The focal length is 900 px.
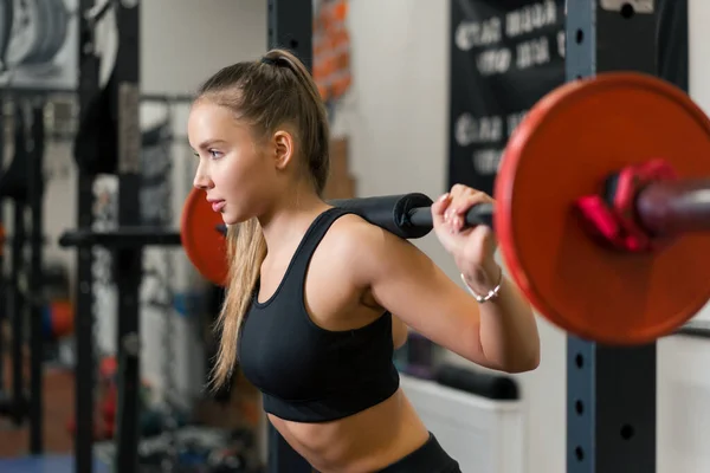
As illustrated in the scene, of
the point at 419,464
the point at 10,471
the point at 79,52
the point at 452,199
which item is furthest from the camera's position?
the point at 10,471

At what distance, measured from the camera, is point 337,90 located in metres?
4.19

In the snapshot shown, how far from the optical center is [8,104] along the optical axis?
666 centimetres

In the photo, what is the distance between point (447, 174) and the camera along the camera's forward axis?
10.6 ft

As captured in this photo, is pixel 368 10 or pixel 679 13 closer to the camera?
pixel 679 13

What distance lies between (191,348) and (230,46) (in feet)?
6.31

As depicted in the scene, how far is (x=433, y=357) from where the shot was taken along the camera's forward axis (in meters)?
3.47

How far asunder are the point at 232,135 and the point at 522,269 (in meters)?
0.68

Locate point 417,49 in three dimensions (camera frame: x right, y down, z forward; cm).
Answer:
(24, -73, 352)

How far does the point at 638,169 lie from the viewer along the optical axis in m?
0.90

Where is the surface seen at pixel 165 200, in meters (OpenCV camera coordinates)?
(-1.06, -0.20, 5.04)

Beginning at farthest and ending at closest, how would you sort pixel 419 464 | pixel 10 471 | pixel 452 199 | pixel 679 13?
1. pixel 10 471
2. pixel 679 13
3. pixel 419 464
4. pixel 452 199

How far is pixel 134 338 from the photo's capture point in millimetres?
3029

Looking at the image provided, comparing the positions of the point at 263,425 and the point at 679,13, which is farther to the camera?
the point at 263,425

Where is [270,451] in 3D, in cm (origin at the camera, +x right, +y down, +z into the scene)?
(-18, 46, 195)

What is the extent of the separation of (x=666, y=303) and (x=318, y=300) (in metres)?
0.59

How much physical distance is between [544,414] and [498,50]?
1182 mm

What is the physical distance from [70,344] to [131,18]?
633 cm

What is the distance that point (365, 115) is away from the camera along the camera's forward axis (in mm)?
3957

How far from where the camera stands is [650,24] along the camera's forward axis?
3.54 ft

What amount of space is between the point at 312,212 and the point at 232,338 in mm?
307

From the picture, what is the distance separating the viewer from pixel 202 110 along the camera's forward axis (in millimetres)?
1454

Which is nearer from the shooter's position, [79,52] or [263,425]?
[79,52]
